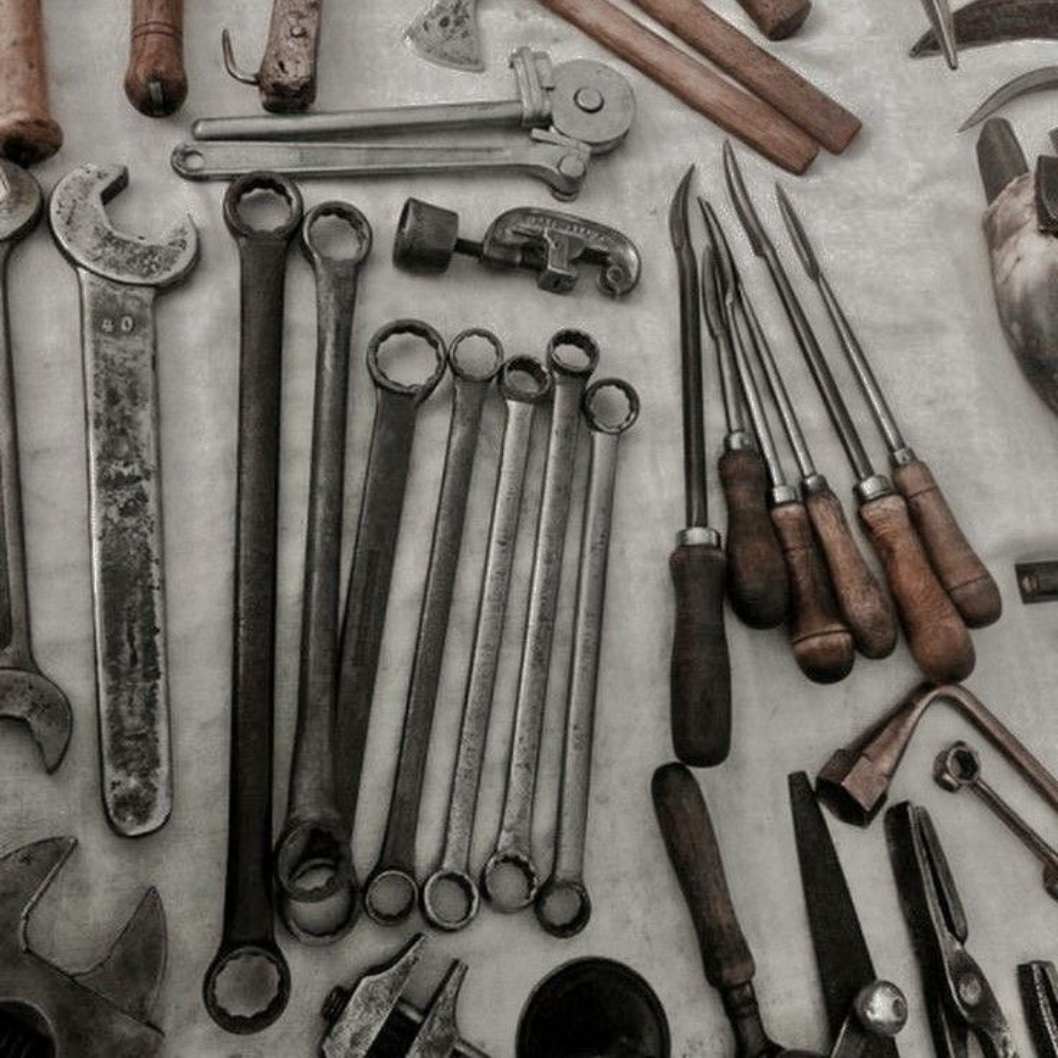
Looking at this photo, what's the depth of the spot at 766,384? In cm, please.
98.0 centimeters
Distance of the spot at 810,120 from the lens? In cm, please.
105.3 centimeters
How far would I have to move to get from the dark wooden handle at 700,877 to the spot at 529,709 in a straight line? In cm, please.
11.9 centimeters
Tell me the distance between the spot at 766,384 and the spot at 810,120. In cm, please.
18.9 centimeters
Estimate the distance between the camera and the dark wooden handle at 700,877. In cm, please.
83.7 centimeters
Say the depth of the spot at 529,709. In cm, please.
85.8 centimeters
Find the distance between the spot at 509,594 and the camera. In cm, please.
88.7 centimeters
